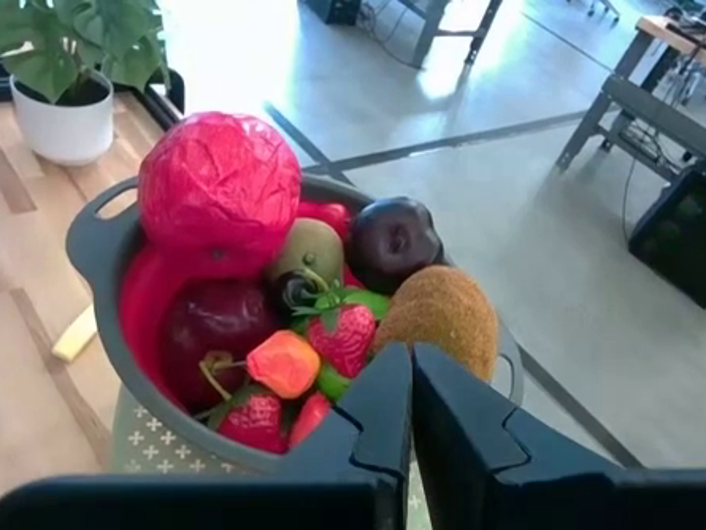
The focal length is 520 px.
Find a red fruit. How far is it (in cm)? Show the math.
Location: (340, 343)
Opposite edges: (323, 358), (370, 311)
Apparent size = √((370 - 323)² + (358 - 311)²) = 66 px
True size ≈ 3.1 cm
Depth = focal length × true size / apparent size = 520 × 3.1 / 66 = 24.4 cm
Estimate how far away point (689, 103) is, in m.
3.525
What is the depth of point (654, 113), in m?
2.516
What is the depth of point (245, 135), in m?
0.241
